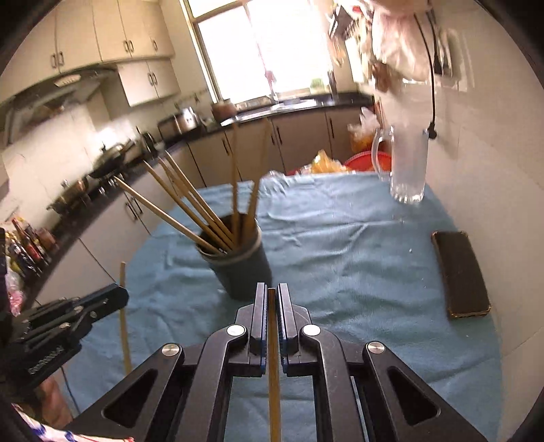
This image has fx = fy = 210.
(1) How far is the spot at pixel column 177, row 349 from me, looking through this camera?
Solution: approximately 2.6 inches
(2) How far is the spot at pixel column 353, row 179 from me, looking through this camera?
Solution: approximately 18.7 inches
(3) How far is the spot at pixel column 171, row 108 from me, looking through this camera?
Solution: approximately 71.0 inches
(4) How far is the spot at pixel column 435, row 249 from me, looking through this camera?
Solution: approximately 10.2 inches
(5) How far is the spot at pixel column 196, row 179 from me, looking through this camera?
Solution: approximately 65.1 inches
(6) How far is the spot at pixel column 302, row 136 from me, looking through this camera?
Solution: approximately 51.7 inches
